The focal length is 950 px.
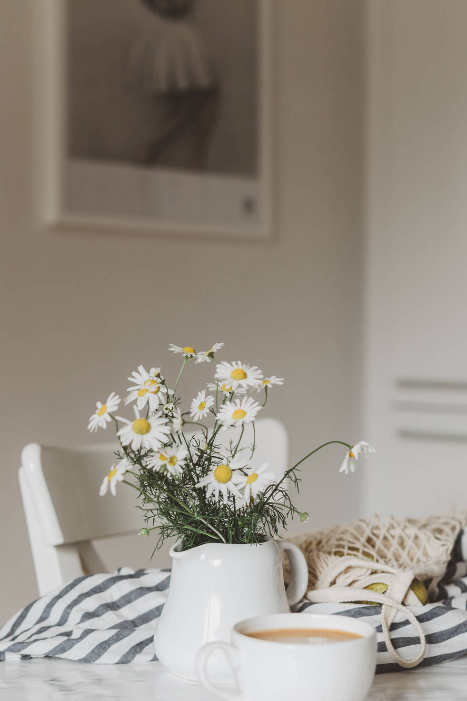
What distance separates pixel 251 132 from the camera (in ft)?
7.13

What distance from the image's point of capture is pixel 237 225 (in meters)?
2.15

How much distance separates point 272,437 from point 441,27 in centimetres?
139

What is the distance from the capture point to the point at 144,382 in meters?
0.74

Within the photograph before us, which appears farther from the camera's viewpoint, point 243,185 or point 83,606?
point 243,185

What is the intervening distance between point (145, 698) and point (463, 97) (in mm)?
1878

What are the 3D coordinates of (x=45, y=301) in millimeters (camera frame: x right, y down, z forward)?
(-366, -96, 1863)

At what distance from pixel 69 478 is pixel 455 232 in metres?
1.44

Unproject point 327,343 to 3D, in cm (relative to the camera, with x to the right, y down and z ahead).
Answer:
(23, -2, 237)

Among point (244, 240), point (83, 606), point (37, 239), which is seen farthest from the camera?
point (244, 240)

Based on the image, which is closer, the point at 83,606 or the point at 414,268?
the point at 83,606

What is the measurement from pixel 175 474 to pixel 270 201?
156 centimetres

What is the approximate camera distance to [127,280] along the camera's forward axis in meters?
1.98

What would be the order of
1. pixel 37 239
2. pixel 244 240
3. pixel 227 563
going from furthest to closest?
pixel 244 240 → pixel 37 239 → pixel 227 563

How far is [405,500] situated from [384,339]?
1.34ft

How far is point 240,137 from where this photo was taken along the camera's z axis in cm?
215

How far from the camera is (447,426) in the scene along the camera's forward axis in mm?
2292

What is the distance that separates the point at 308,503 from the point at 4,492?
31.4 inches

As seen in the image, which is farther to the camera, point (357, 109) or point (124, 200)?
point (357, 109)

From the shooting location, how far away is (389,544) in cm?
92

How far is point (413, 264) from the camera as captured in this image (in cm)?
237

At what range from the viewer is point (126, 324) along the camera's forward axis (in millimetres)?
1983

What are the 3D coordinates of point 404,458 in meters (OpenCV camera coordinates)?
(0.43, 0.27, 2.39)
